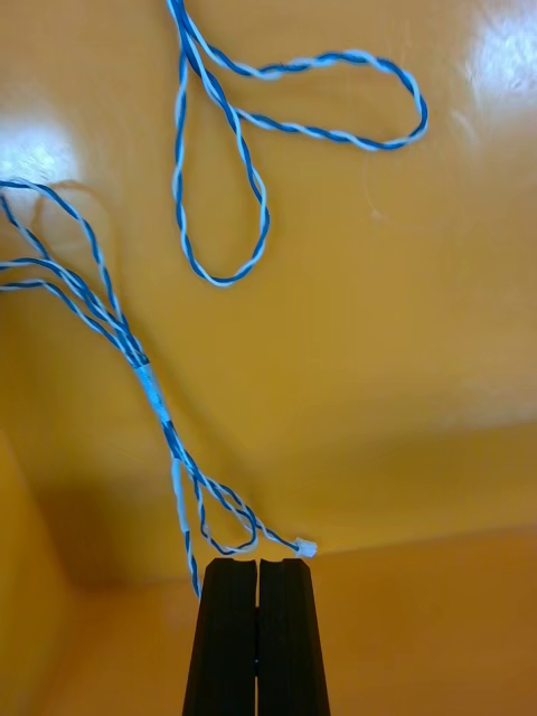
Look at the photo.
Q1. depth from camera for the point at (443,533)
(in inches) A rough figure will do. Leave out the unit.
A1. 7

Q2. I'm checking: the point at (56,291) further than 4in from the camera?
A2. yes

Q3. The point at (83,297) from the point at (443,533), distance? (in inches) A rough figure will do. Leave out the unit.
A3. 6

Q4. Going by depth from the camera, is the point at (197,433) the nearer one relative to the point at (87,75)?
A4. no

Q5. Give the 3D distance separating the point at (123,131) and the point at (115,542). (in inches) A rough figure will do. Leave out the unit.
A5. 6

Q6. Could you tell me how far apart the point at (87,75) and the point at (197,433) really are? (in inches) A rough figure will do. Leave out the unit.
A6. 4

